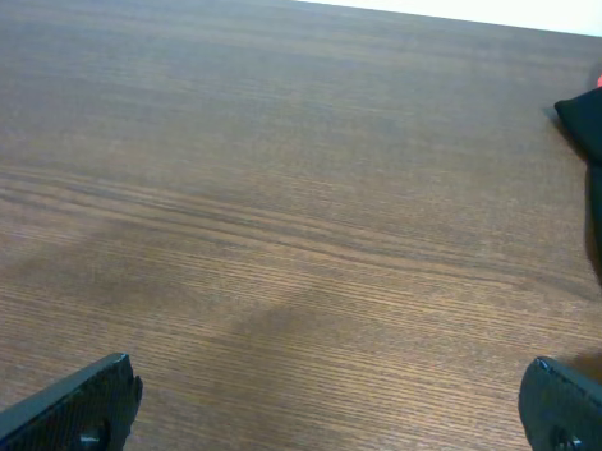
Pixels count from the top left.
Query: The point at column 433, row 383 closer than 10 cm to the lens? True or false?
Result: False.
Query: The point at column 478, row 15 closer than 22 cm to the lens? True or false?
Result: False.
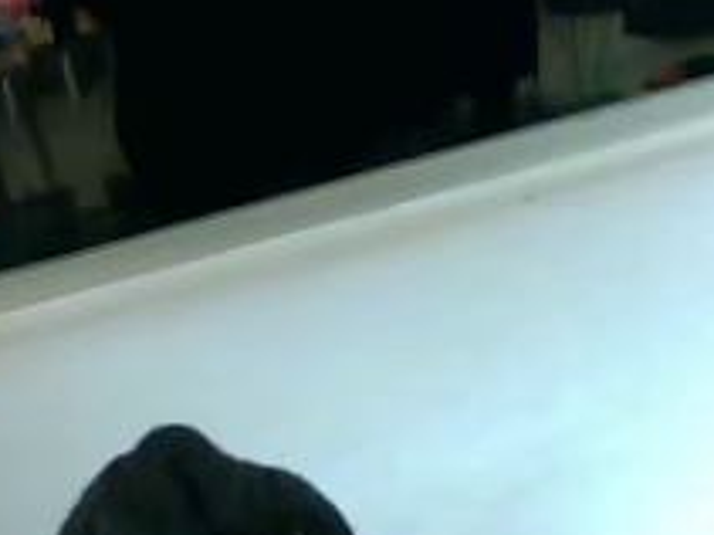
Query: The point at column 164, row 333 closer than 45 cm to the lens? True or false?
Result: False.
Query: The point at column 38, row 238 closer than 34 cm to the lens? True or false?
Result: False.
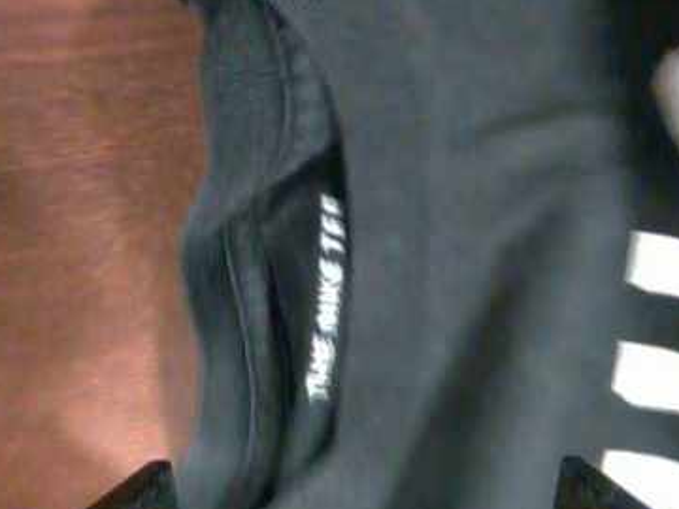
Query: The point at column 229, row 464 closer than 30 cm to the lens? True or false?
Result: True.
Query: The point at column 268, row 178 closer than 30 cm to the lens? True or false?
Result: True.
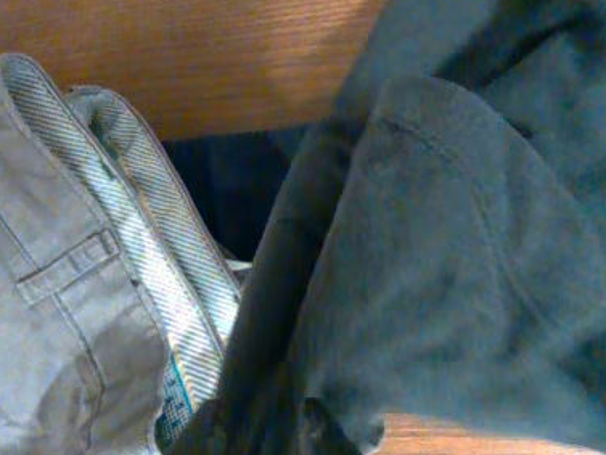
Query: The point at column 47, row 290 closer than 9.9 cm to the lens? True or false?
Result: False.
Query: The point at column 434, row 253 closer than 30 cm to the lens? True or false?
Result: True.
